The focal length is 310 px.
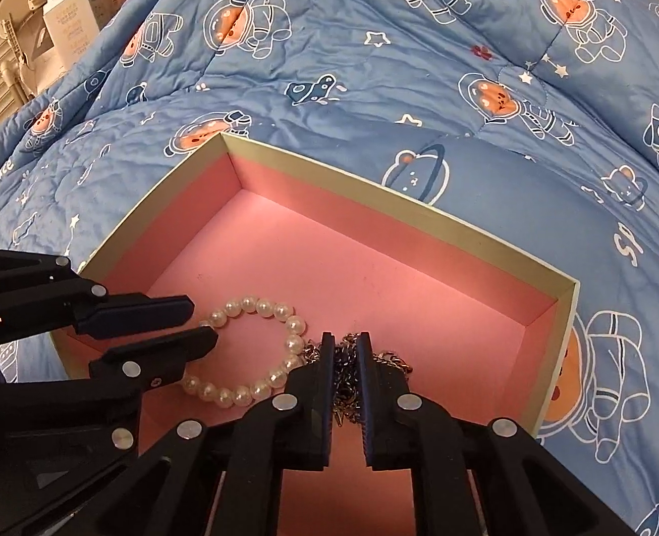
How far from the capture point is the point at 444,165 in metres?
0.167

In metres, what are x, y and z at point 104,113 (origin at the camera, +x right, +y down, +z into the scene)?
(-0.330, -0.220, 0.321)

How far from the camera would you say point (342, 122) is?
22.7 cm

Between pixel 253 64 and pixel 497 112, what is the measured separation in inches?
9.99

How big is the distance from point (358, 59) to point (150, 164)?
0.222 metres

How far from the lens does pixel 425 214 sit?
12.2cm

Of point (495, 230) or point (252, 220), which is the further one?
point (252, 220)

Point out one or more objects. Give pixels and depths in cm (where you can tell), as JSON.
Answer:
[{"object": "pearl bracelet", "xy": [243, 301]}, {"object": "pink-lined box", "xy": [395, 198], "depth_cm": 12.5}, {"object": "white carton", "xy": [67, 11]}, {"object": "blue astronaut-print quilt", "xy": [496, 36], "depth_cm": 21.2}, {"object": "silver chain", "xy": [395, 362]}]

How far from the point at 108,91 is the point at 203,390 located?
43.2 centimetres

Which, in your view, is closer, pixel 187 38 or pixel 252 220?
pixel 252 220

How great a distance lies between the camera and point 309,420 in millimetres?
77

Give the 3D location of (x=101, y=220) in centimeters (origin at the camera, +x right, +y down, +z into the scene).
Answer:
(-18.8, -3.7, 20.2)

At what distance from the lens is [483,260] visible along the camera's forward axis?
0.120 m

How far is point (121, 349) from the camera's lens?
9.3cm

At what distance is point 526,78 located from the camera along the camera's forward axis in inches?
8.82

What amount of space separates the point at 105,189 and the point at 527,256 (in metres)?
0.311

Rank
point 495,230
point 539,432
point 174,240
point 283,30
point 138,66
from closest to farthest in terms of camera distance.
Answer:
1. point 539,432
2. point 495,230
3. point 174,240
4. point 283,30
5. point 138,66

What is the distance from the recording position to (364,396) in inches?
3.37
